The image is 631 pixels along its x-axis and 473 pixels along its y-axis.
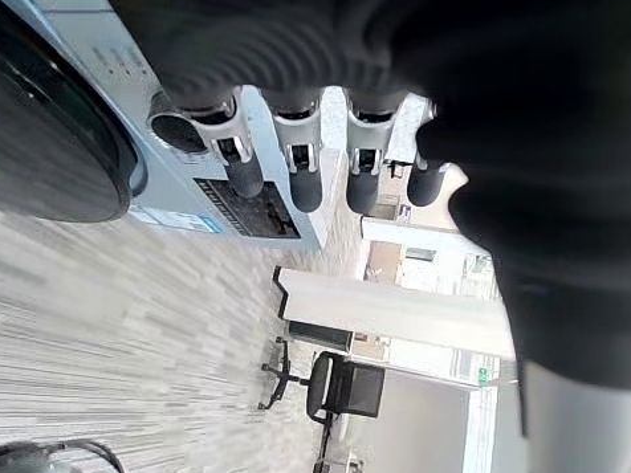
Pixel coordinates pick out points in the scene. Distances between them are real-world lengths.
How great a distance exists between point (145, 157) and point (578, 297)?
0.454 metres

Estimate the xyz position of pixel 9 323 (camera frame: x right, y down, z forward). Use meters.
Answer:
(-0.706, 0.205, 0.996)

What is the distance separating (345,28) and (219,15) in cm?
2.2

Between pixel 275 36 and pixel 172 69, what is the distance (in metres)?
0.023

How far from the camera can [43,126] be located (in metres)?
0.382

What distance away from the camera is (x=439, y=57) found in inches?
2.39

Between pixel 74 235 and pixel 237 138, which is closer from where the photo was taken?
pixel 237 138

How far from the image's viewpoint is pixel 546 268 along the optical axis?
0.202ft

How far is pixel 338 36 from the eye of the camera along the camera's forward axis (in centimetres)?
7.6

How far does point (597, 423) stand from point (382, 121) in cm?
9.0

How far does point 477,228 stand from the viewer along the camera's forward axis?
0.069 meters

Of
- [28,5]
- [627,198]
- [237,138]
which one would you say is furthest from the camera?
[28,5]

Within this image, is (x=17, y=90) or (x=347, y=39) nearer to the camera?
(x=347, y=39)

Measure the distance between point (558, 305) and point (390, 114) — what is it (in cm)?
7.1

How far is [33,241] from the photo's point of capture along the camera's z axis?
100.3 cm

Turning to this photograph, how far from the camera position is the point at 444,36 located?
0.190 feet

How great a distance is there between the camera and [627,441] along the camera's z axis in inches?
2.44

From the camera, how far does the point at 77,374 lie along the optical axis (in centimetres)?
125.1

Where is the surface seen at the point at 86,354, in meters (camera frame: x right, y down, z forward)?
(-0.676, 0.353, 1.256)

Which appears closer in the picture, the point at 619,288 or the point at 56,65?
the point at 619,288

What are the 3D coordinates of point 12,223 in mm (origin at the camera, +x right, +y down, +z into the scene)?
(-657, -27, 946)

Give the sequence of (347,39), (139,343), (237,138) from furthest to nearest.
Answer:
1. (139,343)
2. (237,138)
3. (347,39)

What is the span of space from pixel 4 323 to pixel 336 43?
117.3cm
